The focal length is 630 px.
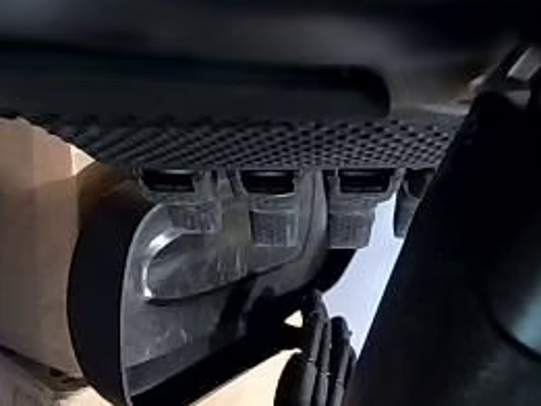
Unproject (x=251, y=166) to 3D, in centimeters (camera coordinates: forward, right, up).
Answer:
(9.7, -0.3, 0.5)

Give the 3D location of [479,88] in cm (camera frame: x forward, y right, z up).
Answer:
(6.1, 2.0, 1.1)

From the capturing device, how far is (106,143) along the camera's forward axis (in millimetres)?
87

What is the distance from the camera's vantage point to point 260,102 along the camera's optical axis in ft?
0.230

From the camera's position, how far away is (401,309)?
2.56 inches

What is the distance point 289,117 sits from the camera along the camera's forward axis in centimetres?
7.4

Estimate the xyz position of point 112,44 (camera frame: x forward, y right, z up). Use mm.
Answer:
(64, -15, 15)

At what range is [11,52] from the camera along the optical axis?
0.067m

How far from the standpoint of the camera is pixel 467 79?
0.060 metres

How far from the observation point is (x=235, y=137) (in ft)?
0.282

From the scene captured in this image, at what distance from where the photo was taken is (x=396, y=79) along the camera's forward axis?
63mm

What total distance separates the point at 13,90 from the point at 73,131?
0.040 feet

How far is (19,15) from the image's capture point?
0.062 meters

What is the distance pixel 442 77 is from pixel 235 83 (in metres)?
0.021
